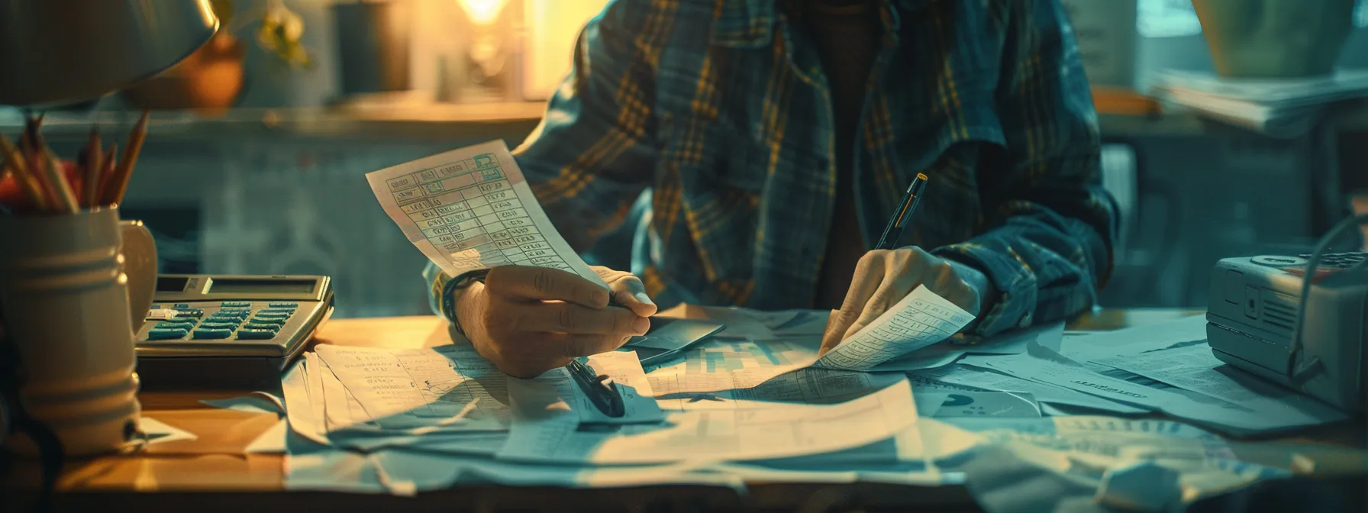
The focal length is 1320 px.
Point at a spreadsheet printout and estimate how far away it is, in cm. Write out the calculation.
Pixel: (472, 212)
Edges: (368, 174), (606, 286)
Apparent span = sqrt((606 - 368)**2 + (286 - 174)**2) = 263 px
True span ~ 19.6 cm
Distance = focal length * true span / apparent span = 1320 * 19.6 / 263 = 98.4 cm
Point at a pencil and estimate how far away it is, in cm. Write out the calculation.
Pixel: (126, 163)
Edges: (108, 204), (146, 111)
Apparent span = sqrt((146 - 108)**2 + (204 - 111)**2) = 100 px
True span ~ 6.4 cm
Distance = focal length * true span / apparent span = 1320 * 6.4 / 100 = 84.5 cm
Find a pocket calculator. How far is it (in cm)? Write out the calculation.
Pixel: (229, 328)
Edges: (137, 350), (331, 304)
Apparent span = sqrt((331 - 137)**2 + (350 - 304)**2) = 199 px
True span ~ 15.6 cm
Distance = focal length * true span / apparent span = 1320 * 15.6 / 199 = 103.5 cm
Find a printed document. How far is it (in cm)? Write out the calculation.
Pixel: (720, 433)
Edges: (498, 454), (913, 417)
Apparent span = sqrt((913 - 498)**2 + (454 - 417)**2) = 417 px
True span ~ 26.6 cm
Distance = focal length * true span / apparent span = 1320 * 26.6 / 417 = 84.2 cm
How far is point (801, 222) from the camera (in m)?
1.44
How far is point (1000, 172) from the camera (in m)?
1.39
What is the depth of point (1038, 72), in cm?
135.8
